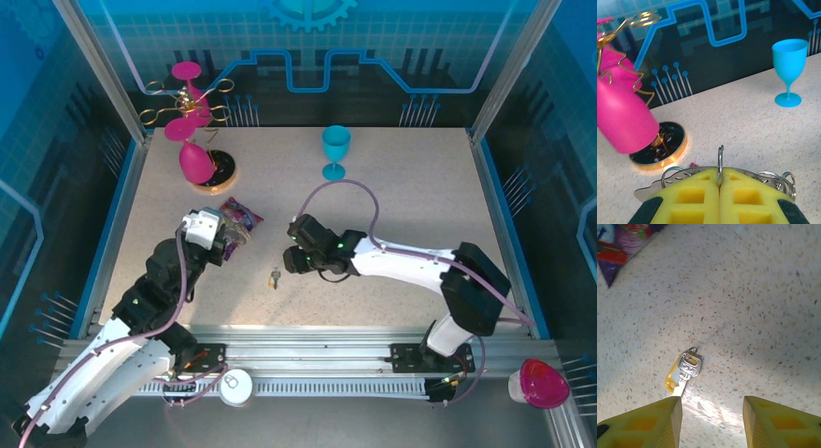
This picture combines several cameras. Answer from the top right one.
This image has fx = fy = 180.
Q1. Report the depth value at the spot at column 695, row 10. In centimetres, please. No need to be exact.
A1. 54

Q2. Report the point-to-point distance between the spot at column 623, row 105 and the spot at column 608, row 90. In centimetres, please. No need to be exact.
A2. 3

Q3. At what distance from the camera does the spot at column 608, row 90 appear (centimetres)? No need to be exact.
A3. 26

